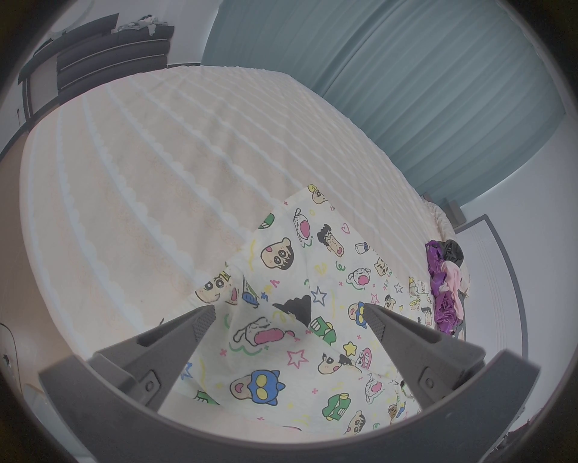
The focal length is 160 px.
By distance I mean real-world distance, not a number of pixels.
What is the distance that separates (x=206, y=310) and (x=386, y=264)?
1.159 feet

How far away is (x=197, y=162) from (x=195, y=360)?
25.2 centimetres

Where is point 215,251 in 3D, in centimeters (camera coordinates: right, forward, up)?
(-8.4, 17.1, -2.4)

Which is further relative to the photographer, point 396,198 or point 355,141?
point 355,141

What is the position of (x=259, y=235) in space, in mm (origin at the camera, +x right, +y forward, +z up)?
(-38, 204, -5)

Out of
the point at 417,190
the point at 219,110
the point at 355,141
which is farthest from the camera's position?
the point at 417,190

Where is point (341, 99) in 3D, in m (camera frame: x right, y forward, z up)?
(0.453, 1.034, 1.110)

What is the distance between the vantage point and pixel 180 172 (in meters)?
0.188

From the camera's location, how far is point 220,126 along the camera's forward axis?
0.267 metres

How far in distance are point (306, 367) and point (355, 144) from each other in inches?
31.78

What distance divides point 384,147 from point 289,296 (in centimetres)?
152.9

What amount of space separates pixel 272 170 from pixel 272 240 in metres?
0.141

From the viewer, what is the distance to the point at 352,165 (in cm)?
48.1

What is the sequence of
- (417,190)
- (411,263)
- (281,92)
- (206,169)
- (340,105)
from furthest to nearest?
(417,190), (340,105), (281,92), (411,263), (206,169)

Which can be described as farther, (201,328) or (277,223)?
(277,223)

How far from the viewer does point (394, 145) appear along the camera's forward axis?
108.8cm

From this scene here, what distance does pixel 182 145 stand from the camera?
20.6 centimetres

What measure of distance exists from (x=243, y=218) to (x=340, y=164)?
14.41 inches

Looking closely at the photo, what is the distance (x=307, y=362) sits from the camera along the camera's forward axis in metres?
0.145

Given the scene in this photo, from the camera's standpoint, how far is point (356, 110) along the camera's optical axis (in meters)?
1.044

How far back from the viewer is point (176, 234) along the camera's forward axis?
0.511 feet

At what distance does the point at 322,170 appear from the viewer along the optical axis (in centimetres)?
36.6

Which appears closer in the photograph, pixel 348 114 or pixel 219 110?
pixel 219 110
